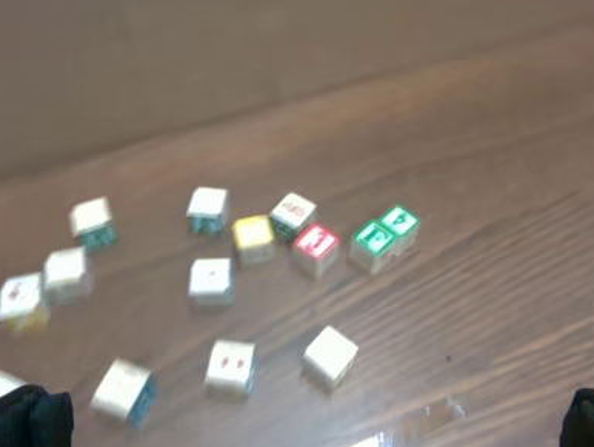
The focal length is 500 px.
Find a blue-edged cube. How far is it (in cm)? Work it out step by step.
Position in the image: (93, 230)
Edge pixels: (86, 202), (97, 249)
Size in the image = √((97 − 86)² + (249 − 202)²) = 48 px
Physical size ≈ 4.4 cm
Depth = focal length × physical size ÷ size in the image = 500 × 4.4 ÷ 48 = 45.8 cm
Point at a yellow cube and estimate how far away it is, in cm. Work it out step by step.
Position in the image: (251, 228)
Edge pixels: (249, 218), (259, 260)
Size in the image = √((259 − 249)² + (260 − 218)²) = 43 px
Physical size ≈ 3.9 cm
Depth = focal length × physical size ÷ size in the image = 500 × 3.9 ÷ 43 = 45.3 cm
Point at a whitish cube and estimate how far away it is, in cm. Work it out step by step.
Position in the image: (123, 398)
Edge pixels: (103, 381), (152, 403)
Size in the image = √((152 − 103)² + (403 − 381)²) = 54 px
Physical size ≈ 3.9 cm
Depth = focal length × physical size ÷ size in the image = 500 × 3.9 ÷ 54 = 36.1 cm
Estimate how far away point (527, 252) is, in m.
0.474
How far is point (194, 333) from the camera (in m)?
0.419
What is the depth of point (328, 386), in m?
0.391
